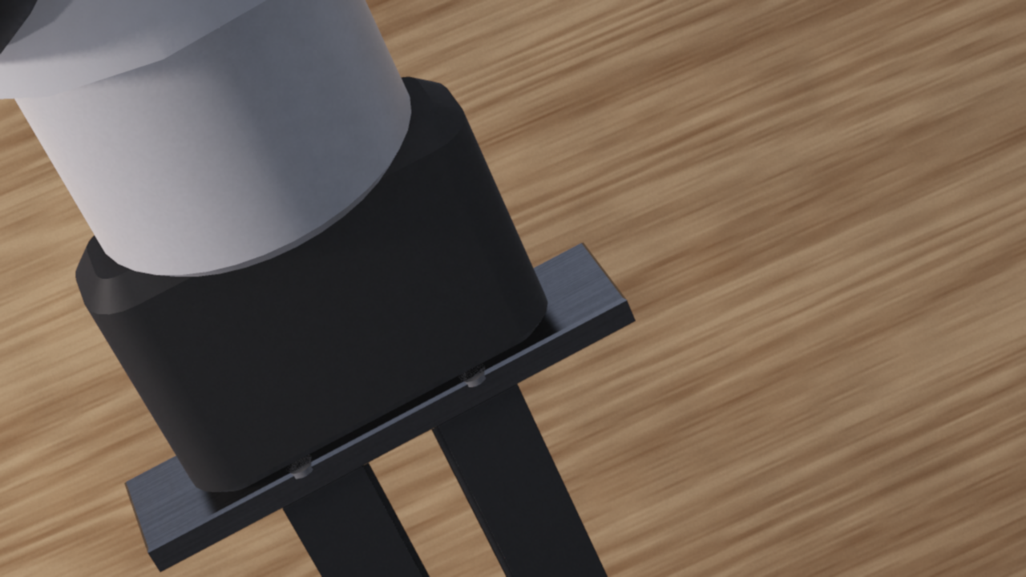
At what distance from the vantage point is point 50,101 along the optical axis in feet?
1.097

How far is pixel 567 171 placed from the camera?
77.6cm

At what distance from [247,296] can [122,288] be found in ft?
0.067

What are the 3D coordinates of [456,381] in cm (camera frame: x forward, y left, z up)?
(39.3, 1.0, -1.6)

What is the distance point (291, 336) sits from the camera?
37.4 centimetres

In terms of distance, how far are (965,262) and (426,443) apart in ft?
0.636

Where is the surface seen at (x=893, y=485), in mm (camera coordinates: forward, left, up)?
(745, -126, -65)

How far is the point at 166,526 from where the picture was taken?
0.390 meters

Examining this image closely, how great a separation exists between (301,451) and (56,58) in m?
0.099

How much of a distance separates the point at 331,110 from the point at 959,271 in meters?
0.461

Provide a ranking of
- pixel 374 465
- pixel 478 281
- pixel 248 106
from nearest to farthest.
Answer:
1. pixel 248 106
2. pixel 478 281
3. pixel 374 465

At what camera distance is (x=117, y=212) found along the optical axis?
0.346 meters

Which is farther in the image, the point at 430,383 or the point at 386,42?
the point at 386,42

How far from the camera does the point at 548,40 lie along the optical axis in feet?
2.590

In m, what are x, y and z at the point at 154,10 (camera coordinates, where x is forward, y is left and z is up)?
(0.308, 0.049, 0.038)

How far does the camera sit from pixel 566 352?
0.396 m

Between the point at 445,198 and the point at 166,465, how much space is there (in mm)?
77

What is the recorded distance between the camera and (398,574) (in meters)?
0.410

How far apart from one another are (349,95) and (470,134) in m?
0.033

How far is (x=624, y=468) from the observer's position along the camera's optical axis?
746mm

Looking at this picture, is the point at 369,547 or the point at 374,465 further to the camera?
the point at 374,465

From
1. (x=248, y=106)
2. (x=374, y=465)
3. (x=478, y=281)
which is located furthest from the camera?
(x=374, y=465)
